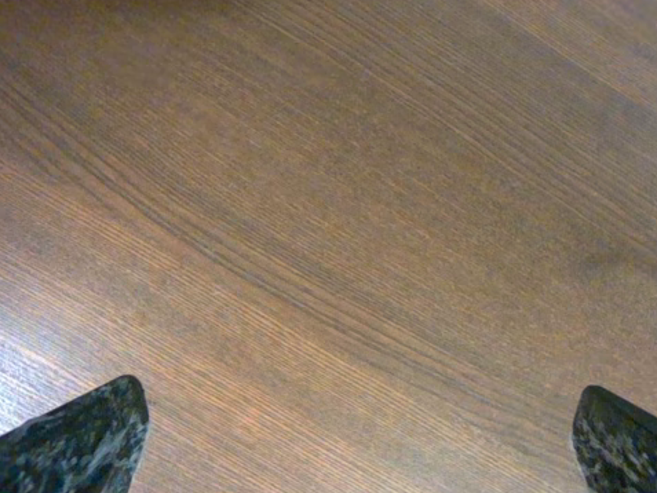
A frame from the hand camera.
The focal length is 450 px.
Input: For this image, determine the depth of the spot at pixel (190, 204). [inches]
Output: 12.2in
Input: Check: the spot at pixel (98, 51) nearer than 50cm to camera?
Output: yes
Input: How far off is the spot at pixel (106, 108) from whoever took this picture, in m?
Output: 0.315m
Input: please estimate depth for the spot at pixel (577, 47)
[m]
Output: 0.329m
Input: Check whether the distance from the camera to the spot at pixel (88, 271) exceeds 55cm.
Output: no
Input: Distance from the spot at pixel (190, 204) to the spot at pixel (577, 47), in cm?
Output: 31.3cm
